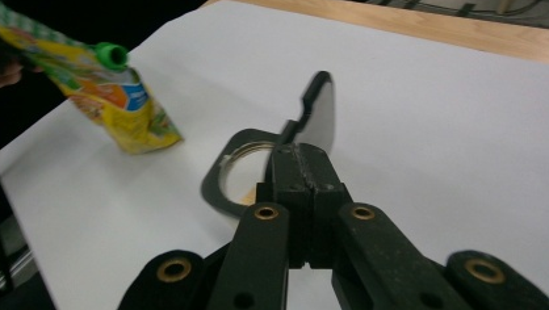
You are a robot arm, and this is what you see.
camera range to the spot at (237, 91): 16 in
camera range to the spot at (423, 280): 2 in
camera range to the spot at (336, 254): 3 in
camera range to the spot at (340, 29): 17 in
camera range to the spot at (481, 205): 9 in
camera range to the spot at (57, 57): 10 in
